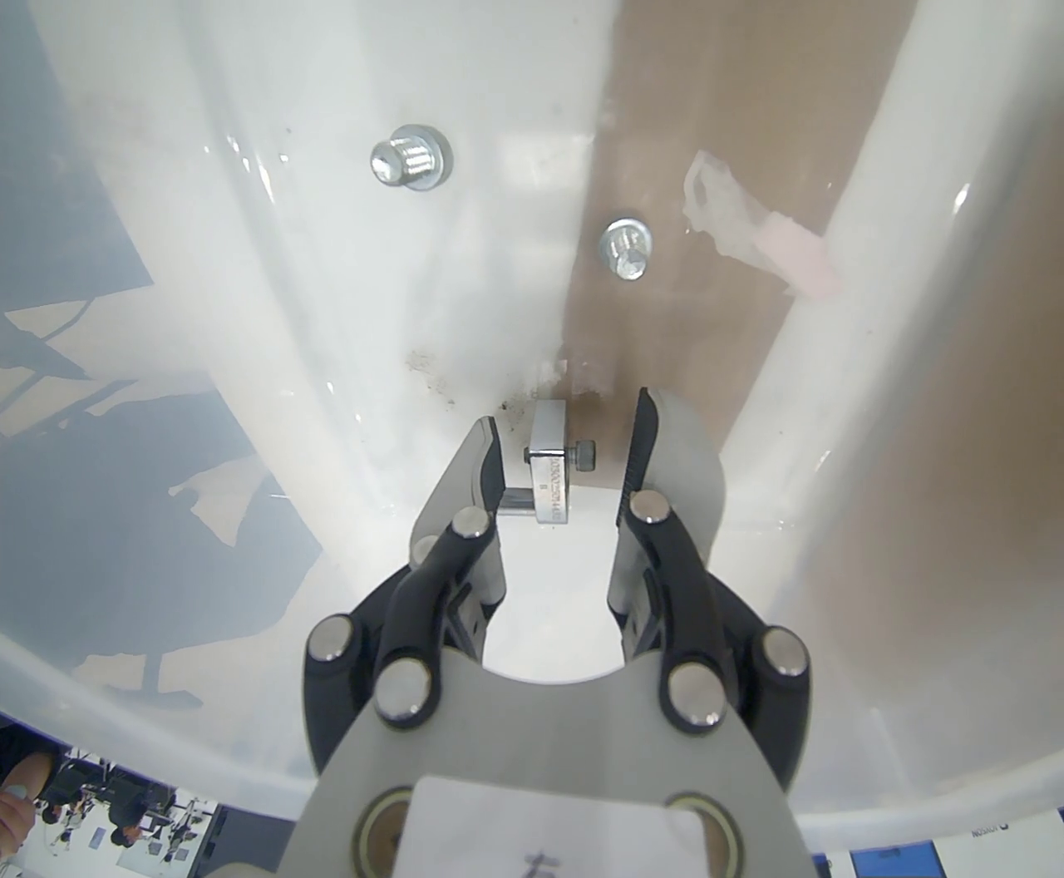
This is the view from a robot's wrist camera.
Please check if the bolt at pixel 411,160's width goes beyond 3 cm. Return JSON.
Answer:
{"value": false}
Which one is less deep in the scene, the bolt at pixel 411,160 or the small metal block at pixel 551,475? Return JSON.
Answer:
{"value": "bolt"}
